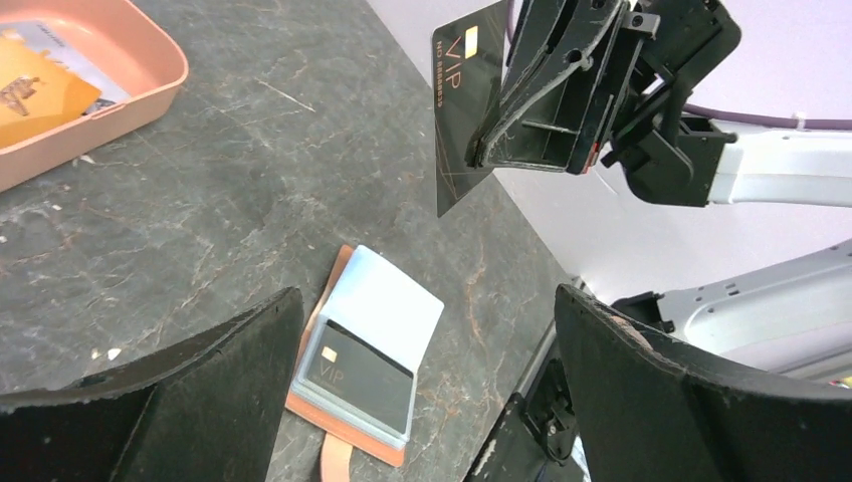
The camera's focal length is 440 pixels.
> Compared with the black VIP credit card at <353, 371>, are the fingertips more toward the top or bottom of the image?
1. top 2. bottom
1
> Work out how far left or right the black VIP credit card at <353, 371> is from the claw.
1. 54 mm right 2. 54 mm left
2
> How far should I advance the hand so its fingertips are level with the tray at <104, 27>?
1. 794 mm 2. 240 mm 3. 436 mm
2
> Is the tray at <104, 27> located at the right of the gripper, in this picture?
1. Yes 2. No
2
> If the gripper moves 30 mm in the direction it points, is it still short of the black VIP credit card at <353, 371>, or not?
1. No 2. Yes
2
